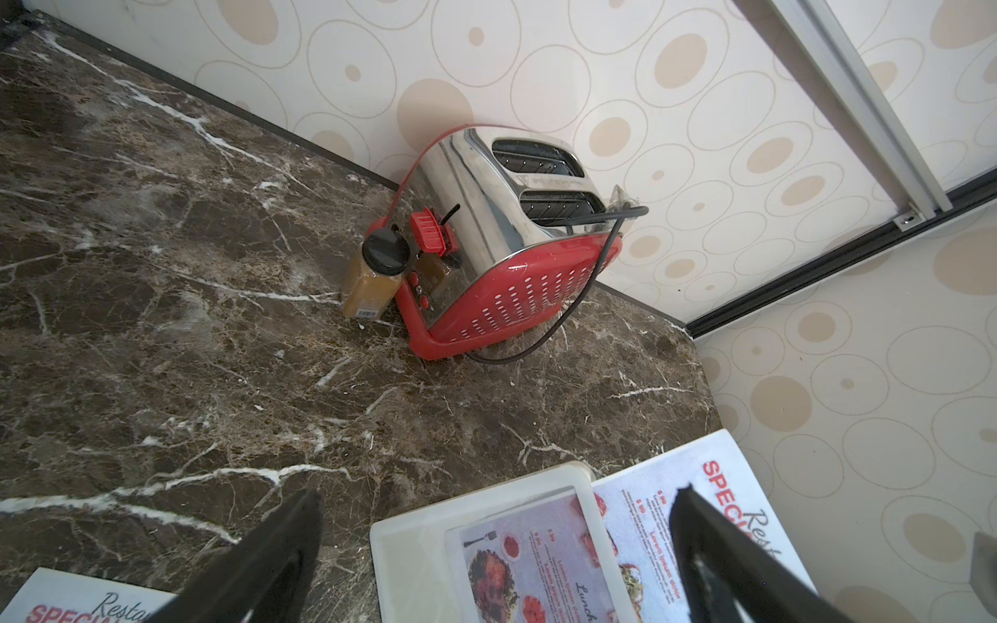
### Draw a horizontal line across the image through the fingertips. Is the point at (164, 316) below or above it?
above

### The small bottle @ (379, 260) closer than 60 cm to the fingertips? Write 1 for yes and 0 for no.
1

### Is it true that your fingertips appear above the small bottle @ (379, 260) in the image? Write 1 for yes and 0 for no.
0

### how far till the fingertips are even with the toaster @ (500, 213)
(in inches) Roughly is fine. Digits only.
10

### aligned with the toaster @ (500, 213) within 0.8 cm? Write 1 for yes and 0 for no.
0

